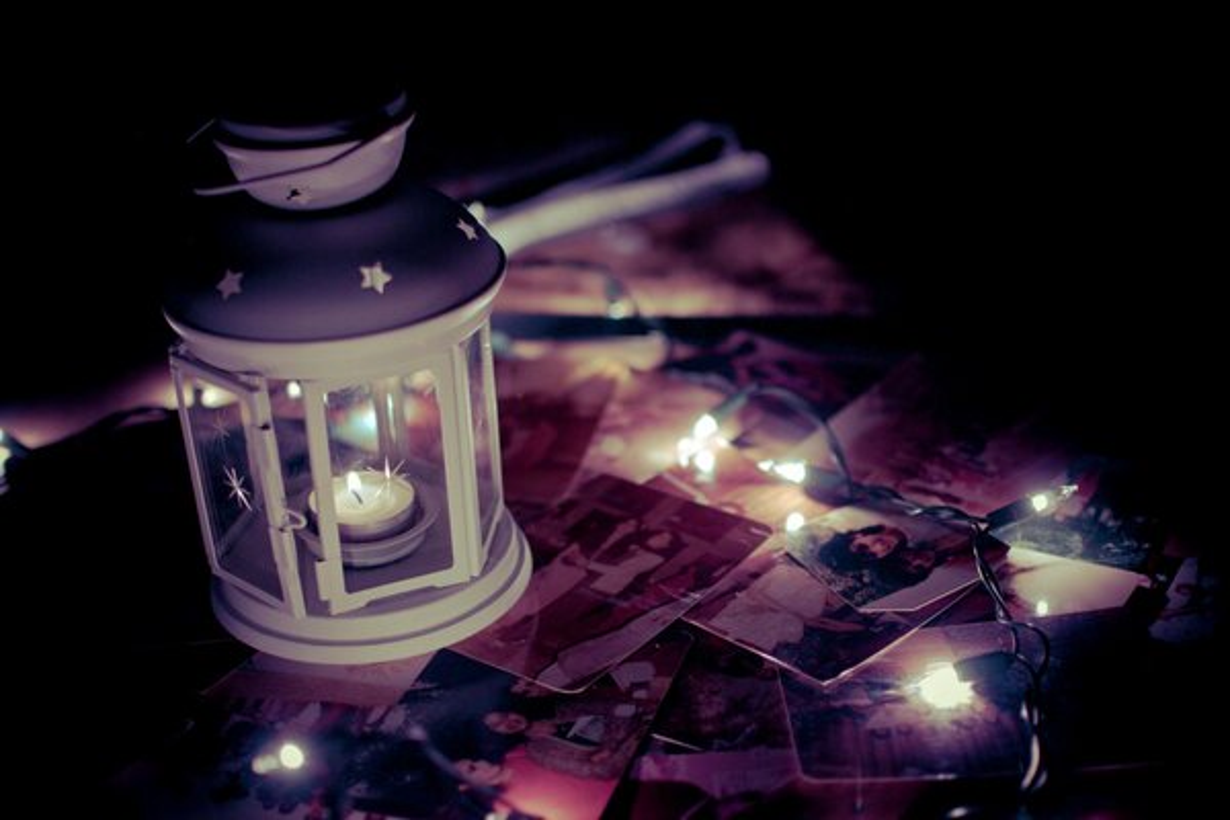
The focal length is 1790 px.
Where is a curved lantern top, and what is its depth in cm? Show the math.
Pixel: (335, 269)
Endpoints: (171, 285), (499, 249)
Span in pixels = √((499 - 171)² + (285 - 249)²) = 330 px
Actual span ≈ 10.9 cm
Distance = focal length · actual span / span in pixels = 1790 · 10.9 / 330 = 59.1 cm
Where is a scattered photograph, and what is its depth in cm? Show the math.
Pixel: (611, 579)
Endpoints: (484, 661), (726, 513)
Span in pixels = √((726 - 484)² + (661 - 513)²) = 284 px
Actual span ≈ 10.9 cm
Distance = focal length · actual span / span in pixels = 1790 · 10.9 / 284 = 68.7 cm
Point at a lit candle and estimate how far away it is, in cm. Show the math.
Pixel: (370, 505)
Endpoints: (308, 507), (413, 505)
Span in pixels = √((413 - 308)² + (507 - 505)²) = 105 px
Actual span ≈ 3.9 cm
Distance = focal length · actual span / span in pixels = 1790 · 3.9 / 105 = 66.5 cm
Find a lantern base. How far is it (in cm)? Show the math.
Pixel: (386, 616)
Endpoints: (230, 632), (525, 583)
Span in pixels = √((525 - 230)² + (632 - 583)²) = 299 px
Actual span ≈ 10.9 cm
Distance = focal length · actual span / span in pixels = 1790 · 10.9 / 299 = 65.3 cm
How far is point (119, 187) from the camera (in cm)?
74.7
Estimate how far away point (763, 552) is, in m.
0.704
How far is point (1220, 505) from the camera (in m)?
0.719
